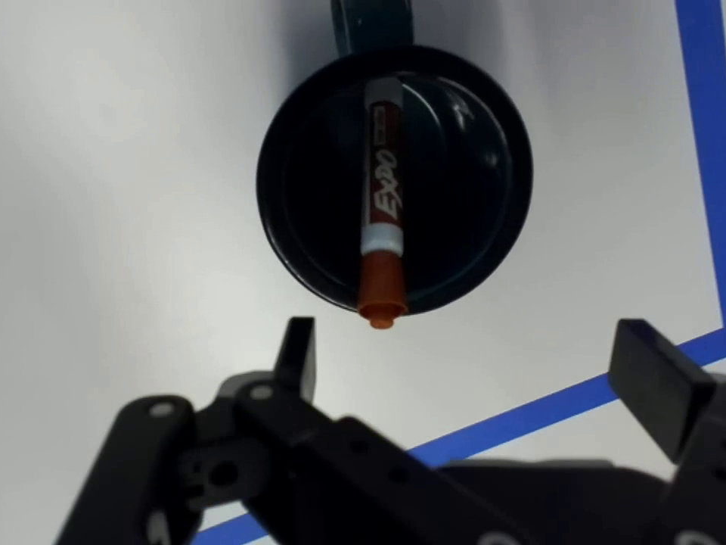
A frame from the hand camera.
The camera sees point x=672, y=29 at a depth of 283 mm.
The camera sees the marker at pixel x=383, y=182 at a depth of 226 mm.
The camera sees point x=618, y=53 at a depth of 284 mm.
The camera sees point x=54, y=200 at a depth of 277 mm.
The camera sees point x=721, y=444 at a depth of 92 mm.
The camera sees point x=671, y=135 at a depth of 304 mm.
